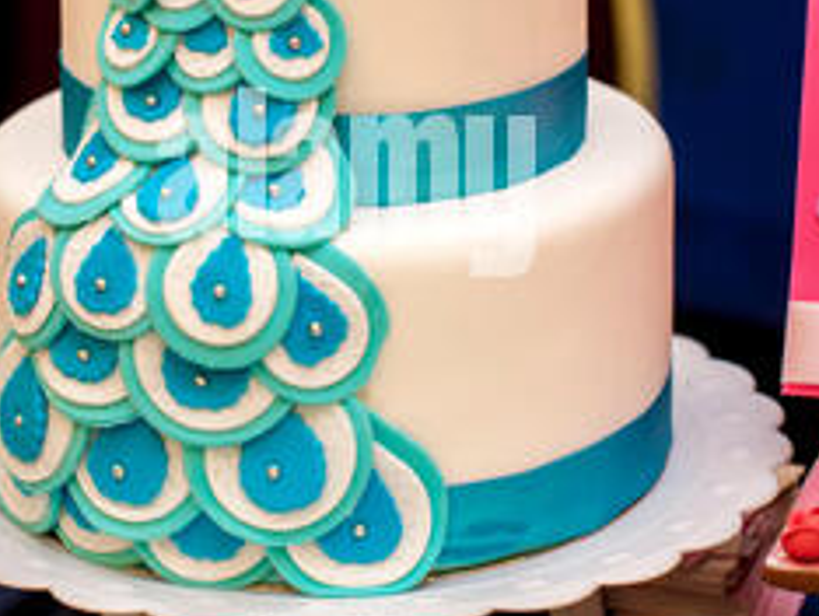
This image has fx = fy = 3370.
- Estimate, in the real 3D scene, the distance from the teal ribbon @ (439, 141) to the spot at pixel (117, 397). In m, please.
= 0.144
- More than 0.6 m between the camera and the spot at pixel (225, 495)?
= Yep.
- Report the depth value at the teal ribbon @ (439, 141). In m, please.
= 1.185
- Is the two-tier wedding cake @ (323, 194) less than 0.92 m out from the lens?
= Nope.
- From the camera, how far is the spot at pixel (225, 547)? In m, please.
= 1.183
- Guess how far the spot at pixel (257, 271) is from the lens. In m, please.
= 1.153
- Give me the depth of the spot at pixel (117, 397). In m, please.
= 1.181
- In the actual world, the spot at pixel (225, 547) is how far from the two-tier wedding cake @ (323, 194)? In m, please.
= 0.130
